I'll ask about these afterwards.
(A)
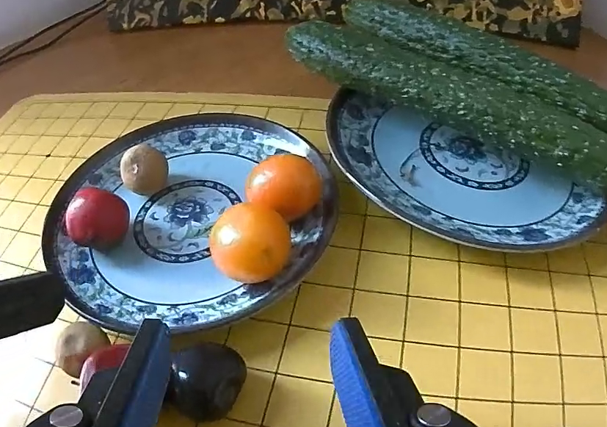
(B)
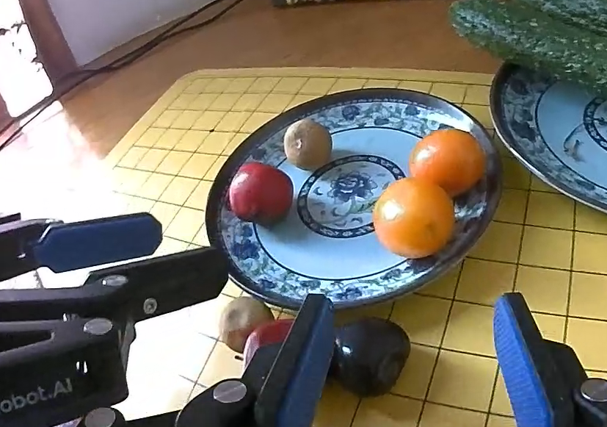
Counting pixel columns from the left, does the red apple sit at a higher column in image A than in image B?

No.

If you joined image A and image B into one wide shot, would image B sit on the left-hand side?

Yes.

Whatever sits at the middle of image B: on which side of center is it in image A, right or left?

Left.

